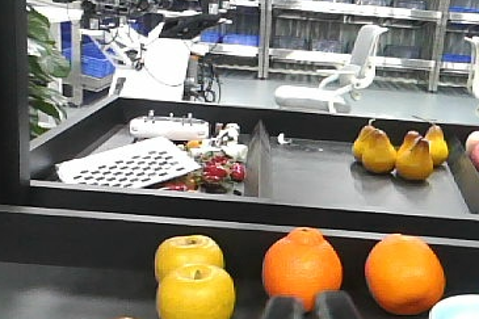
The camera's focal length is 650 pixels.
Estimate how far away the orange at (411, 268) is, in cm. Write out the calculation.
Real size ~ 8.6 cm
Edge pixels: (373, 295), (434, 254)
Size in the image = sqrt((434 - 373)**2 + (295 - 254)**2) = 73 px
Depth = focal length * real size / size in the image = 650 * 8.6 / 73 = 76.6 cm
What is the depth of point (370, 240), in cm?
82.1
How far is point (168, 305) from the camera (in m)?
0.653
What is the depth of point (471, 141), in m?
1.456
